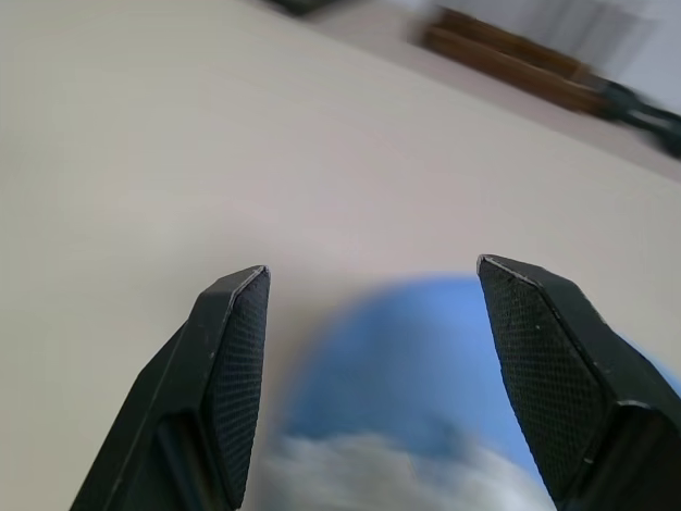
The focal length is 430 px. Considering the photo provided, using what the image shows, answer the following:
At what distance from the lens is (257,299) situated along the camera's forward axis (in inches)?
3.44

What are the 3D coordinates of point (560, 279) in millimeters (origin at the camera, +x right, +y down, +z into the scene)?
(40, 4, 78)

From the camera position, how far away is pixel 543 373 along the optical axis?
2.86 inches

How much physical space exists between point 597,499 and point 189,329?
0.07m

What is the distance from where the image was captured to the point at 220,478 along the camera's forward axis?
66mm

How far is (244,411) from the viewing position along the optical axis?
0.245ft

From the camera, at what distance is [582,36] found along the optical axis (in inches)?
21.74

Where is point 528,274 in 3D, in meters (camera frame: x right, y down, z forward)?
(0.036, 0.004, 0.082)

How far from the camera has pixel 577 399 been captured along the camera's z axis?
0.06 meters

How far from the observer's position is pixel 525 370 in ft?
0.26

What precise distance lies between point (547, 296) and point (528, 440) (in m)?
0.03

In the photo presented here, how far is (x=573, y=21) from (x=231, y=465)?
0.66 m

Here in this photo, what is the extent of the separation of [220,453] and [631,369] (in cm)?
6.1

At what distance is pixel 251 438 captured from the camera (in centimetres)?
8.0

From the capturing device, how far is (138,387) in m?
0.06

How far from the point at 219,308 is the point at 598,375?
0.192 feet

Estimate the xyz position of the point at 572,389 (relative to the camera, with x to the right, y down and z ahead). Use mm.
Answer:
(35, 20, 65)
